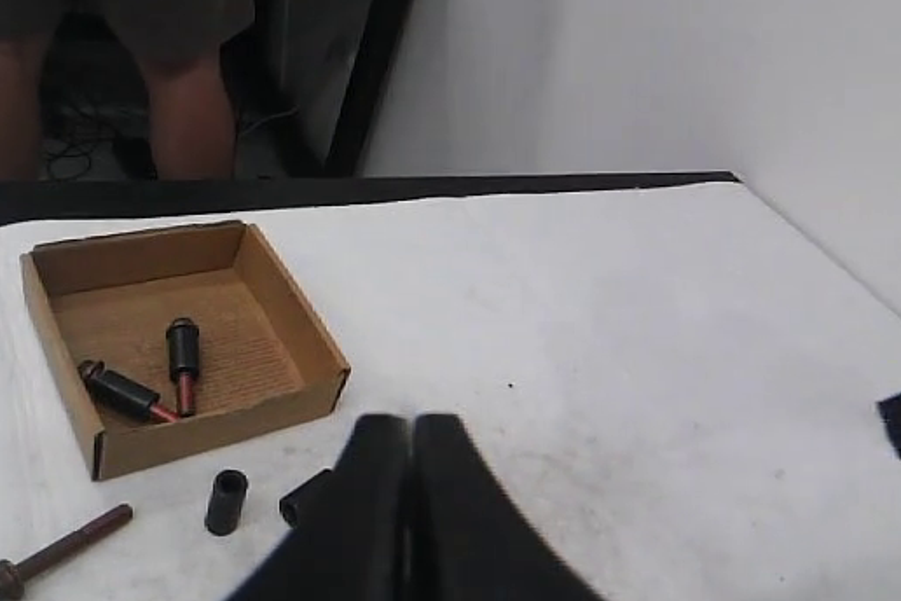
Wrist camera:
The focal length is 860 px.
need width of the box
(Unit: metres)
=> Roughly 0.158 m.
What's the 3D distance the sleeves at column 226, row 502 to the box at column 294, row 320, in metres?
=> Roughly 0.150 m.
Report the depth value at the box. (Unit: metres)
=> Roughly 0.568 m.
